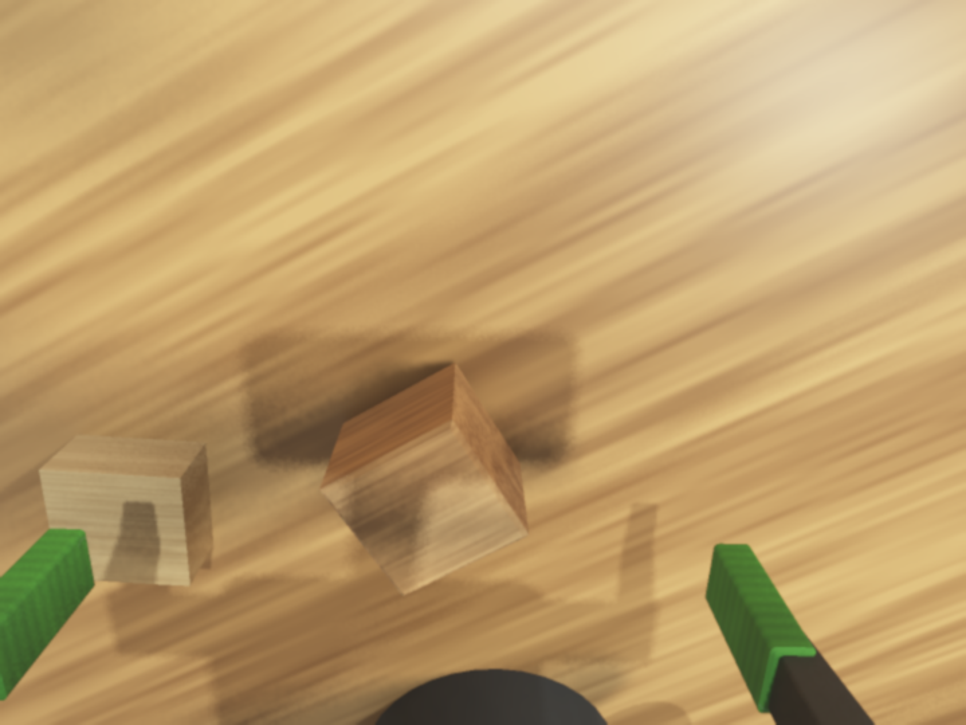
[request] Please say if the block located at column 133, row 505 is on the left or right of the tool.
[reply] Left
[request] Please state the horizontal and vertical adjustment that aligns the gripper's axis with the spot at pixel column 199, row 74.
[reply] 4.1 cm to the left and 8.1 cm up
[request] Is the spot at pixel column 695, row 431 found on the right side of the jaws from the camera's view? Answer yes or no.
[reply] Yes
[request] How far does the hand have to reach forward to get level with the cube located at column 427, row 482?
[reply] Around 1.7 cm
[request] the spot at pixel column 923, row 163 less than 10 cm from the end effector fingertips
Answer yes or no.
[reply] No
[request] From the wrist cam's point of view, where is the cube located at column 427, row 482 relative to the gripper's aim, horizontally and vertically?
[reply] 0.3 cm to the right and 0.7 cm up
